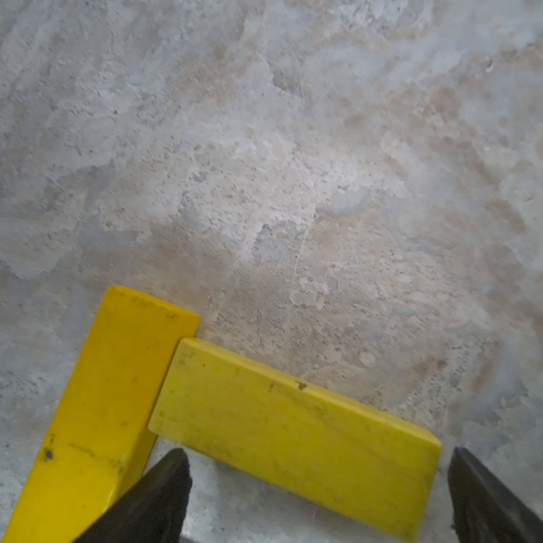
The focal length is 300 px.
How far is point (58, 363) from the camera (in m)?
0.12
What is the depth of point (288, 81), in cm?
13.0
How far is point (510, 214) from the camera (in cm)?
11.8
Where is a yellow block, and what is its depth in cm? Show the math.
Location: (331, 449)
Edges: (164, 384), (429, 490)
Apparent size = √((429 - 164)² + (490 - 384)²) = 285 px
True size ≈ 8.9 cm
Depth = focal length · true size / apparent size = 300 · 8.9 / 285 = 9.4 cm
